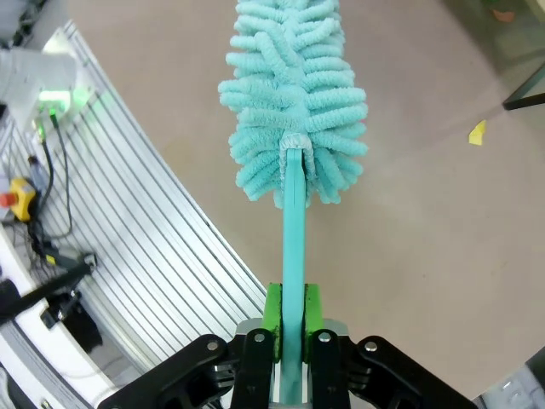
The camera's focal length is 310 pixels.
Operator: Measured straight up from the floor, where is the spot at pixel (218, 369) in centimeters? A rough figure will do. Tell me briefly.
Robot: Its height is 28 centimetres.
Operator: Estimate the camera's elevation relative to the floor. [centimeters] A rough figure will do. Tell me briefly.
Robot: It's 36 centimetres up.
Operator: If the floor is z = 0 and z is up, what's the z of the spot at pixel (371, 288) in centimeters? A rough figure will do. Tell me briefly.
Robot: It's 0 centimetres up.
